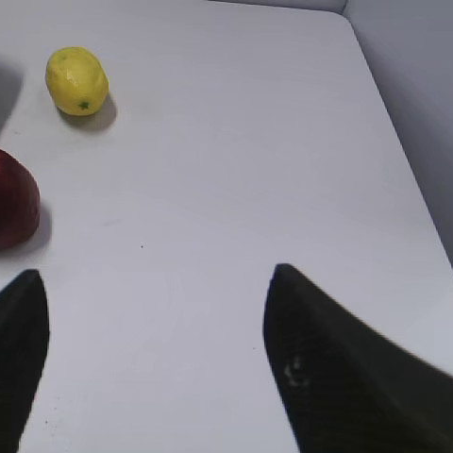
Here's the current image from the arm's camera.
- If you want to line up with the lemon, is it a left or a right move?
= left
- From the hand camera, give the lemon's vertical offset from the gripper centerline. I need it in mm. Positive means down.
= -3
- How far forward until the jaws are level with the lemon, in mm?
= 365
